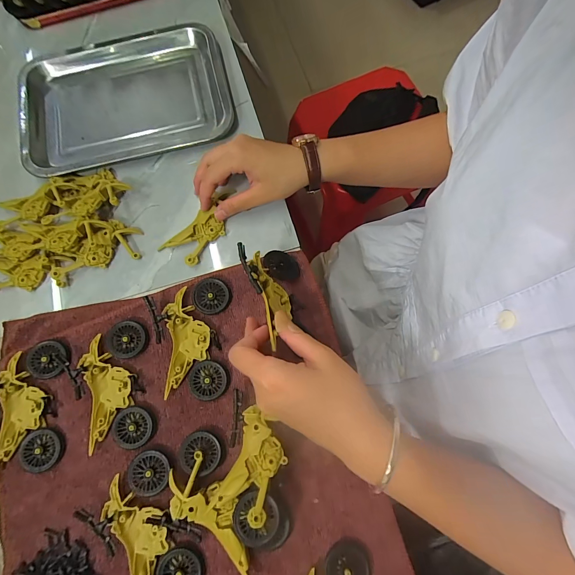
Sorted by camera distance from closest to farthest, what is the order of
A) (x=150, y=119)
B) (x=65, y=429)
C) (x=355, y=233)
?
1. (x=65, y=429)
2. (x=150, y=119)
3. (x=355, y=233)

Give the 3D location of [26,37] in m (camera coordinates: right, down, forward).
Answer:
(-0.356, -0.341, 0.432)

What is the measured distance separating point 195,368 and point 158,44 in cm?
42.0

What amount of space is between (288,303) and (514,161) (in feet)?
0.651

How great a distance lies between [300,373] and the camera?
220mm

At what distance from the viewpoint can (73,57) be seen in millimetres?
406

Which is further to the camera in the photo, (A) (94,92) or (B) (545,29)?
(A) (94,92)

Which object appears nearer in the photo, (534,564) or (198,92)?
(534,564)

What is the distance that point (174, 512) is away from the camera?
0.879 ft

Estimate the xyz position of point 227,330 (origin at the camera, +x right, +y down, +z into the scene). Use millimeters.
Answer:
(-60, 43, 323)

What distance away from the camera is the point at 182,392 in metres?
0.310

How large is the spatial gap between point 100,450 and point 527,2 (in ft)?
1.543

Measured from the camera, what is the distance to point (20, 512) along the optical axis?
0.284 m

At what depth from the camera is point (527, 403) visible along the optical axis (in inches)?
6.90

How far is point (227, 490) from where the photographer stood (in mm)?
261

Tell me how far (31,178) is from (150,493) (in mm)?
362

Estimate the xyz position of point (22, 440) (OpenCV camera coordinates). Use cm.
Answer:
(-24.7, 14.3, 29.6)

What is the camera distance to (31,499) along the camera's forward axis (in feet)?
0.941

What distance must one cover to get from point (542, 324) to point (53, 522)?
0.409 metres

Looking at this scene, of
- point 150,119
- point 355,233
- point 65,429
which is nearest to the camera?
point 65,429

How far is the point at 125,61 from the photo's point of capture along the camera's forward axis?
16.40 inches

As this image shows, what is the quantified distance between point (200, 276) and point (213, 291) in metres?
0.029
